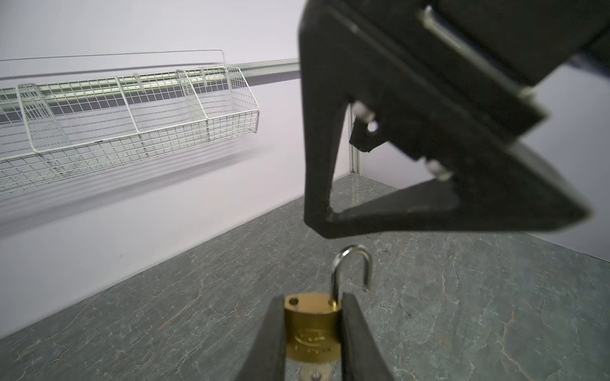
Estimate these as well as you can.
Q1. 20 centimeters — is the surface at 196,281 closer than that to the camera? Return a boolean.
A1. false

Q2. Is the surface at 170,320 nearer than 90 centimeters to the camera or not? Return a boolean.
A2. true

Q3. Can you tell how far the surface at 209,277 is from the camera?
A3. 47.8 centimeters

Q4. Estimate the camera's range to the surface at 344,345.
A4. 6.8 centimeters

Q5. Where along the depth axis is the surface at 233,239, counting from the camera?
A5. 58.3 centimeters

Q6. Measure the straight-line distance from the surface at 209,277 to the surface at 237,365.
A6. 20.6 centimeters

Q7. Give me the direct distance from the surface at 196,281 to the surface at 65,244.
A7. 27.9 centimeters

